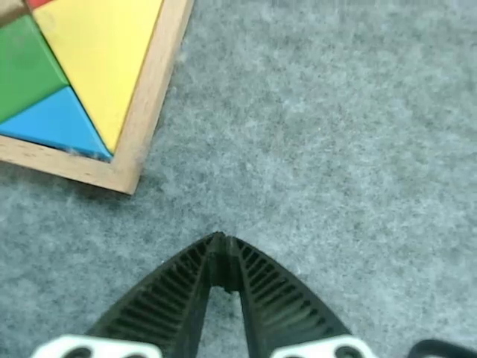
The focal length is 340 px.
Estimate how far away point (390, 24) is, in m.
0.152
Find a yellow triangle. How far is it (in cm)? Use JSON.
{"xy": [98, 39], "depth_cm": 13.5}
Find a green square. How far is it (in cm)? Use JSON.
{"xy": [32, 74], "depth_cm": 13.1}
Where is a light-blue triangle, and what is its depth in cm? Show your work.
Location: (57, 122)
Opposite edges: (54, 147), (69, 86)
Size in pixels = √((69 - 54)² + (147 - 86)²) = 63 px
Actual size ≈ 2.4 cm
Depth = focal length · actual size / size in pixels = 340 · 2.4 / 63 = 13.0 cm
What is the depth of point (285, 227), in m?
0.137
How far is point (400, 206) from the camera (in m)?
0.141
